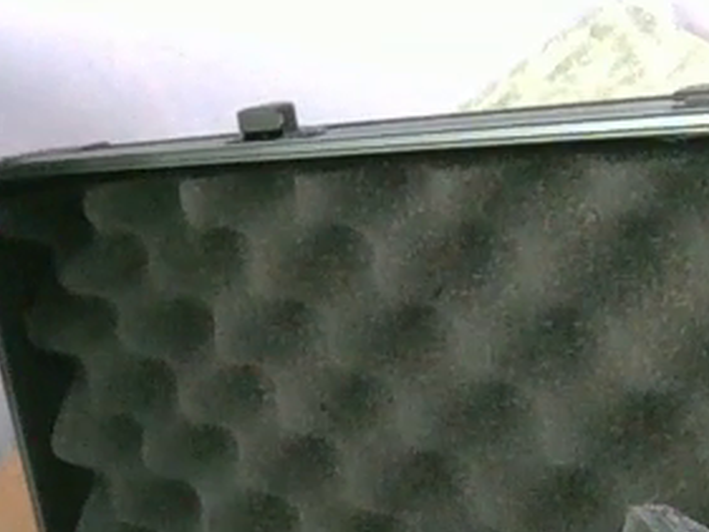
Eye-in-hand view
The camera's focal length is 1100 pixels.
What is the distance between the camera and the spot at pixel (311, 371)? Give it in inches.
14.3
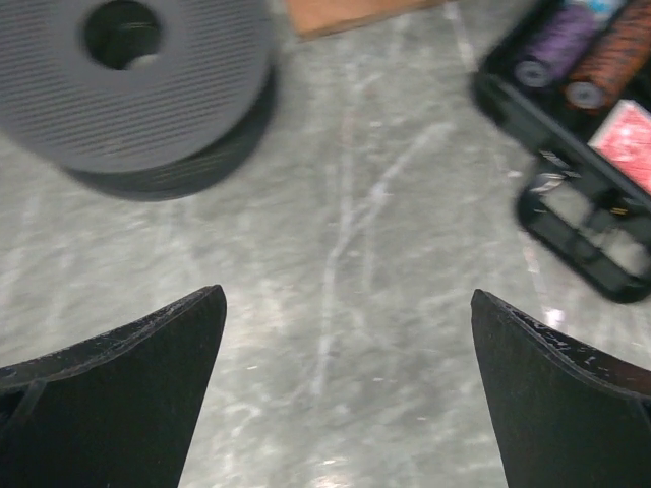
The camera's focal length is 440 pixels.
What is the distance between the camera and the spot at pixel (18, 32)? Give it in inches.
12.0
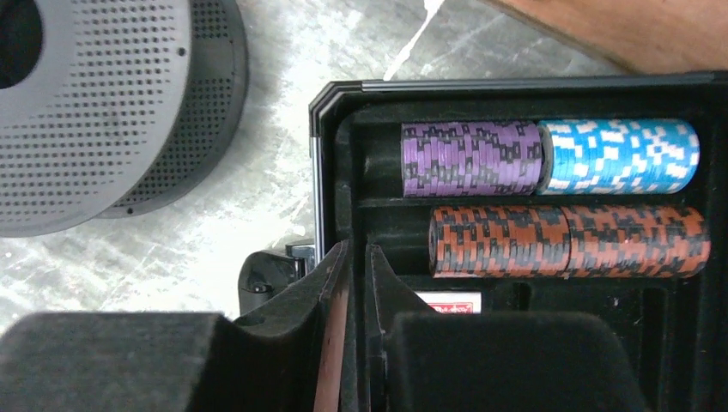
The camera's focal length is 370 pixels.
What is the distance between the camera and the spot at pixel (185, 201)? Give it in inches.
9.6
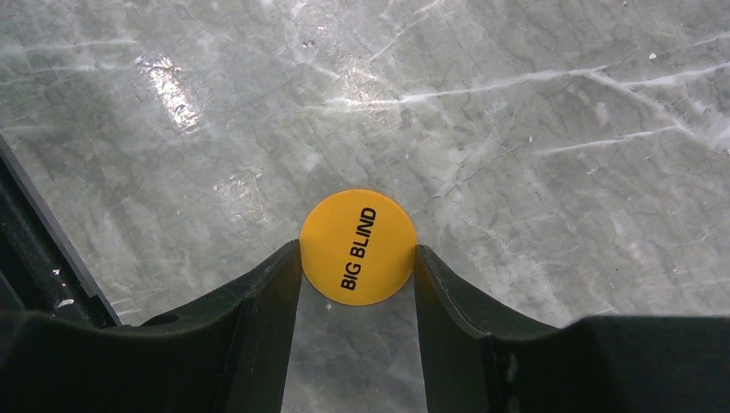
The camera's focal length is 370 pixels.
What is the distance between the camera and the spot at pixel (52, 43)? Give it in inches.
5.6
